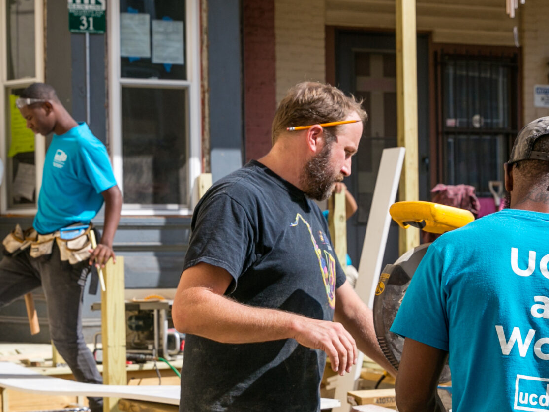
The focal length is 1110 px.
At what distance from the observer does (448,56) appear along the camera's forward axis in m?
12.0

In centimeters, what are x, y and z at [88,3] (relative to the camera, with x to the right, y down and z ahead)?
(-156, -169, 932)

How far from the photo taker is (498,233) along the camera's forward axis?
2.45 meters

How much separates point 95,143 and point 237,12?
12.0 ft

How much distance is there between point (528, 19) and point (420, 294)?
33.9ft

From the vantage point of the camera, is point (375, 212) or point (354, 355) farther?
point (375, 212)

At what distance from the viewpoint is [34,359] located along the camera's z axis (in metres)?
8.12

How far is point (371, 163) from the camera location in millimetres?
11685

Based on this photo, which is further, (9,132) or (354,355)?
(9,132)

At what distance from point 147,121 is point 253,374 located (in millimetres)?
6665

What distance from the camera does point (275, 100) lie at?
1094cm

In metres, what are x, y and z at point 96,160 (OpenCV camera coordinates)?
(-1.06, -0.27, 6.55)

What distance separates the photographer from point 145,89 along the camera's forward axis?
9.62m

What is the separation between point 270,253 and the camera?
317cm

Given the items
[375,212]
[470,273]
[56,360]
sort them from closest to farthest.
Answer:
1. [470,273]
2. [375,212]
3. [56,360]

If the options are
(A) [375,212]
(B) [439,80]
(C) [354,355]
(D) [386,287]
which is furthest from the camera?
(B) [439,80]

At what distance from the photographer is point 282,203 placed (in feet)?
10.6

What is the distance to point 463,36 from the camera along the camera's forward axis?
39.7 feet

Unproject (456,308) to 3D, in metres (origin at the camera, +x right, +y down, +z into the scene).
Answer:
(0.40, 0.23, 2.46)

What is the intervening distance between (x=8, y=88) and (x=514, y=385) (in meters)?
7.92

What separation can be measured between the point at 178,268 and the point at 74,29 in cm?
220

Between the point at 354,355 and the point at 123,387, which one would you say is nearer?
the point at 354,355

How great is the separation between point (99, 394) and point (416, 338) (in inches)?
142
